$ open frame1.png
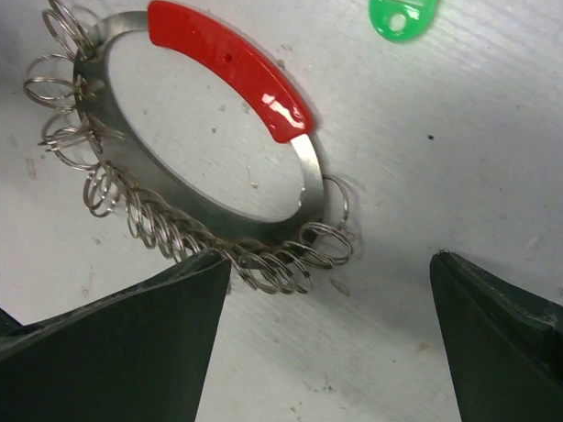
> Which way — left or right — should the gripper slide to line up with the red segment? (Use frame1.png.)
Left.
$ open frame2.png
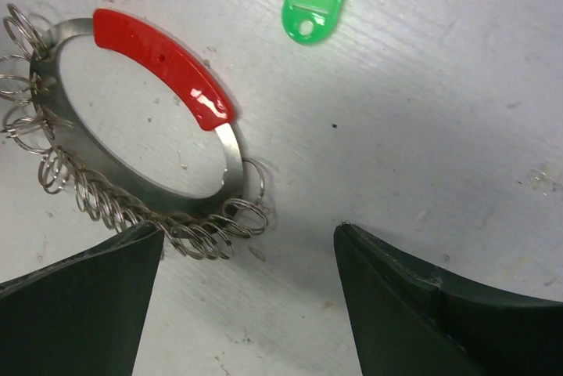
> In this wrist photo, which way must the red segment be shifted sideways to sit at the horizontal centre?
Right.
